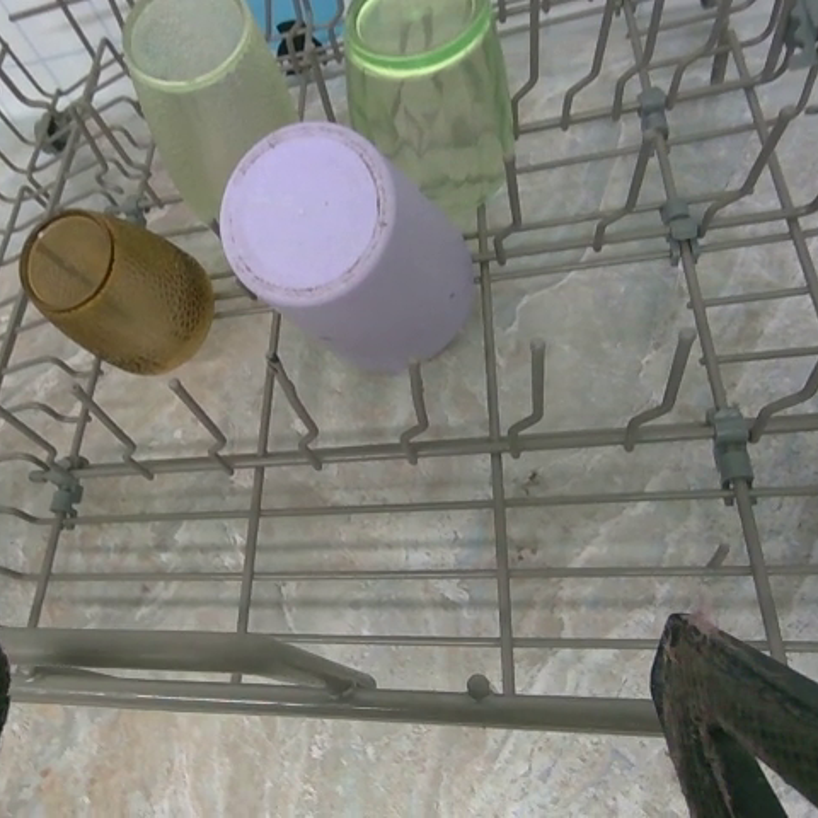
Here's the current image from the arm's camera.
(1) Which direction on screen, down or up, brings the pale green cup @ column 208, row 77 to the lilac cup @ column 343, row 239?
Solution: Down
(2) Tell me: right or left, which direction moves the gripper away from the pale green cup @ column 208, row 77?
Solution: Right
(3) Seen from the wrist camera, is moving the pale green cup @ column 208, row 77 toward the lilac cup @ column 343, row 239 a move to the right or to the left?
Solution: Right
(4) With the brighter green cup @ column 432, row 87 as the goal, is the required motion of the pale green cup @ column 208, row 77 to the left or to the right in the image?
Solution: Right
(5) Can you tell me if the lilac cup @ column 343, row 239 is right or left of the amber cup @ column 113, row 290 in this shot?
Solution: Right
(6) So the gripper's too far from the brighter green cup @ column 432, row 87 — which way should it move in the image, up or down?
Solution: Up
